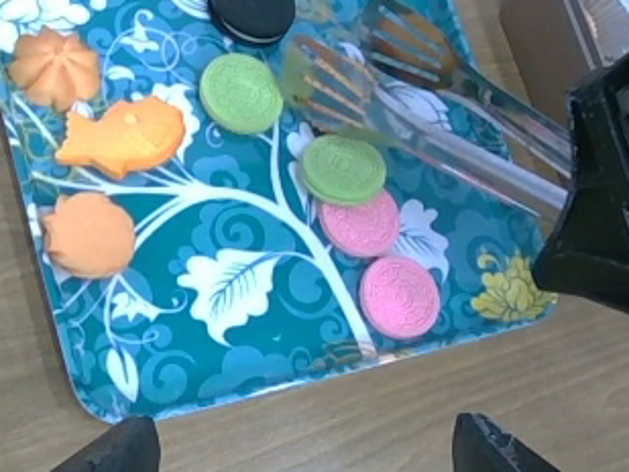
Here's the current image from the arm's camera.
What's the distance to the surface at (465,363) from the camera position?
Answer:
Estimated at 418 millimeters.
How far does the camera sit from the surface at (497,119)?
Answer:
Its depth is about 397 millimeters.
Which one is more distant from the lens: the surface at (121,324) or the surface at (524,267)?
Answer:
Looks like the surface at (524,267).
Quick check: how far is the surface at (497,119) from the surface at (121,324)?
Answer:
Around 205 millimeters.
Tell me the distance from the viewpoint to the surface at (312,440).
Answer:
Looks like 371 millimeters.
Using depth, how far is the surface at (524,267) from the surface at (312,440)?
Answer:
My estimate is 165 millimeters.
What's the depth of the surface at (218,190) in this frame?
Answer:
I'd say 400 millimeters.
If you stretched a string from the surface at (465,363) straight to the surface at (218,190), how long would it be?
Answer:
They're about 157 millimeters apart.
